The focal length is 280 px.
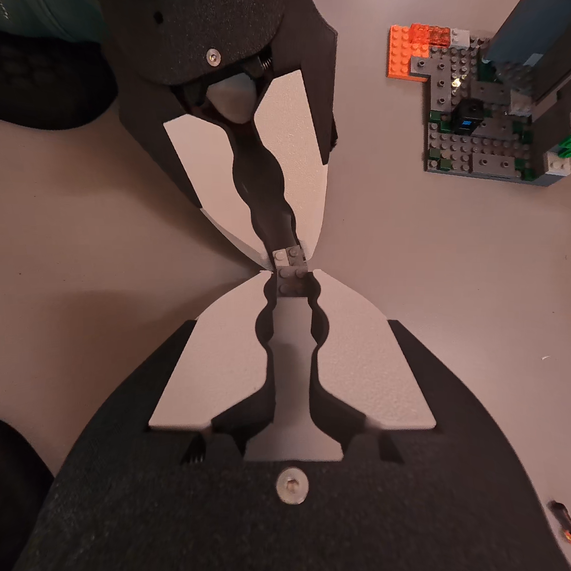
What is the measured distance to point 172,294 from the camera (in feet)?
0.60

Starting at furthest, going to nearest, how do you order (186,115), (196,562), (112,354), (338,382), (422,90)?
(422,90)
(112,354)
(186,115)
(338,382)
(196,562)

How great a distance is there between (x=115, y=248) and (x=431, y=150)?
0.772 feet

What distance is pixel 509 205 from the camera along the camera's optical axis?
0.20 meters

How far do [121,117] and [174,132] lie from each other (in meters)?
0.02

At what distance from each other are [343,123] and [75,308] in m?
0.23

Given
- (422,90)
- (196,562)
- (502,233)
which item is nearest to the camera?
(196,562)

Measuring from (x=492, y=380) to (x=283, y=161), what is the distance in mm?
190

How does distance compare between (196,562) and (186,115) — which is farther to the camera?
(186,115)

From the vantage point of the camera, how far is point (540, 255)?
0.20 m

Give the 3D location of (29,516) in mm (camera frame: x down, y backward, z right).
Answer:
(120, -144, -133)

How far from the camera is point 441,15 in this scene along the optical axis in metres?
0.24

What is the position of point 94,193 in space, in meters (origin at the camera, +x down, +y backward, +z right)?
(-0.064, -0.198, -0.133)

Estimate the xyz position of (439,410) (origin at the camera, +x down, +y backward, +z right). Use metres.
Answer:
(0.030, -0.064, 0.037)

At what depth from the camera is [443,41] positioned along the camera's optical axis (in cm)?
22.6

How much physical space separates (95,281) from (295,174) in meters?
0.15

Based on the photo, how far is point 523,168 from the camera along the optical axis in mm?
205

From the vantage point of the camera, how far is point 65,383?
17.1 centimetres

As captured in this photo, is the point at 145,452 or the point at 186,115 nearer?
the point at 145,452

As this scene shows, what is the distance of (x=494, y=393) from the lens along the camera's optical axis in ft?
0.58

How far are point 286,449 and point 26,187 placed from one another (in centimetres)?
24.7

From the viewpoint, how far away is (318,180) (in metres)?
0.14
